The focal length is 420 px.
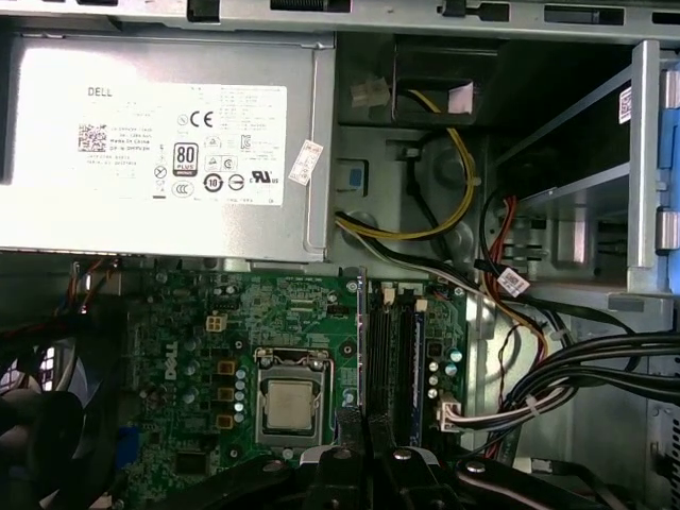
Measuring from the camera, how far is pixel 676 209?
141 millimetres

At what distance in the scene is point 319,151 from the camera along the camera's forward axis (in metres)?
0.148

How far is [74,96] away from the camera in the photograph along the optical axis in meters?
0.150

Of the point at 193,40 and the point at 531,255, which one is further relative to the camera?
the point at 531,255

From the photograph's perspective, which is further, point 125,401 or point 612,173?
point 125,401

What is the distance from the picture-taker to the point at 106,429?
234mm

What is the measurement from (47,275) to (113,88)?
0.113 m

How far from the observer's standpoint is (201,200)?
0.488 feet

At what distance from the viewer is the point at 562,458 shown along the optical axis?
0.298 metres

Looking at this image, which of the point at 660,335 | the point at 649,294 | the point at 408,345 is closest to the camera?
the point at 649,294

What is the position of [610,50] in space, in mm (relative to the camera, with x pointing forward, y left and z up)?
(147, -96, 74)

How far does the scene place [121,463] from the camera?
27.3 cm

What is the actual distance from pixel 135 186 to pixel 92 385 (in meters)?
0.135

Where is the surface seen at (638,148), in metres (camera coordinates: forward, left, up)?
(0.141, -0.101, 0.038)

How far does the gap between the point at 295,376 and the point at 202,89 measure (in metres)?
0.195

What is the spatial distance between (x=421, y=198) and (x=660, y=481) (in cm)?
26.1

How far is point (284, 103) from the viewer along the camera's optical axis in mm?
149

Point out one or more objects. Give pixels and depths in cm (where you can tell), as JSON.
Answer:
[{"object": "cables", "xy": [574, 372]}, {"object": "silver power box", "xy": [159, 138], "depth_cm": 14.9}, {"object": "green motherboard", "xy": [213, 351], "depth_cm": 28.9}]
